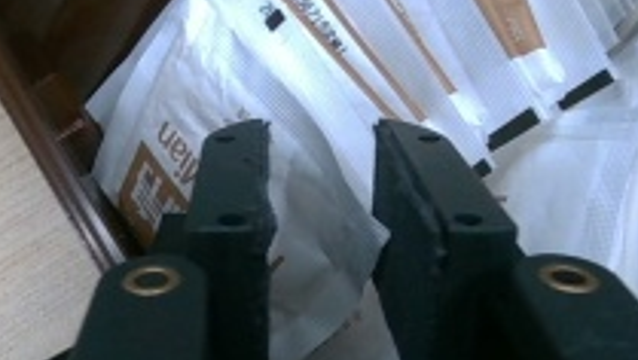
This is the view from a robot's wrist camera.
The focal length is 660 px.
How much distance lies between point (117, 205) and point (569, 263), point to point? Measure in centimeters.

9.9 cm

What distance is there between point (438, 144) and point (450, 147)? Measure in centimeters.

0.2 cm

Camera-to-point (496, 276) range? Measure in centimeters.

7.9 cm

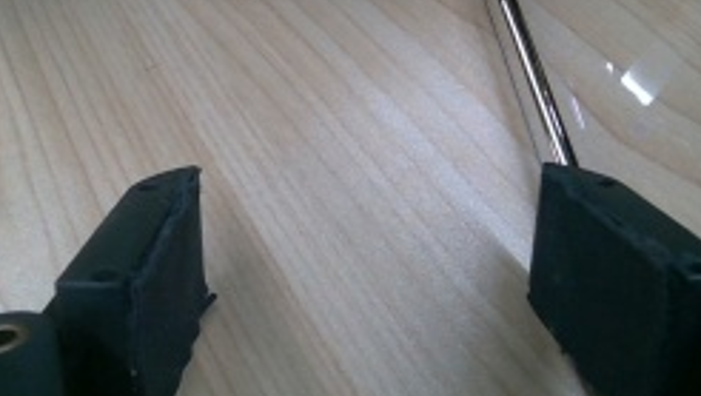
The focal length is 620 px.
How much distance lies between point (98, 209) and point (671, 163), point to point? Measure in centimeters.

10.9 cm

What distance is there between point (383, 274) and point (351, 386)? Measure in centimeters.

2.0 cm

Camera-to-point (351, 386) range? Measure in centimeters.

10.0 cm

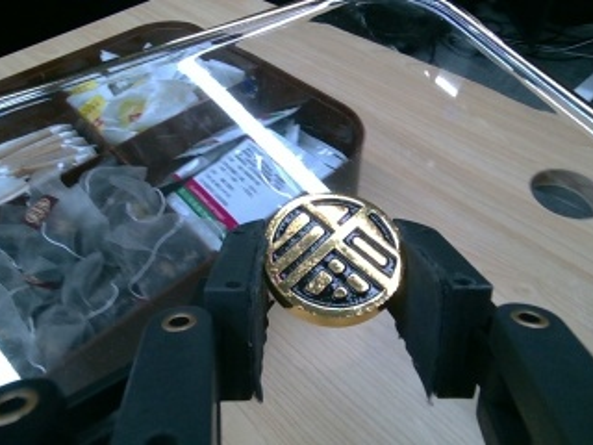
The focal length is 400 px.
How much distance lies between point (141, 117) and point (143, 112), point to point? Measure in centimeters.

0.7 cm

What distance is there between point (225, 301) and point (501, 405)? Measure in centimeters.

4.9 cm

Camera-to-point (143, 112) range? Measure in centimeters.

29.6 cm

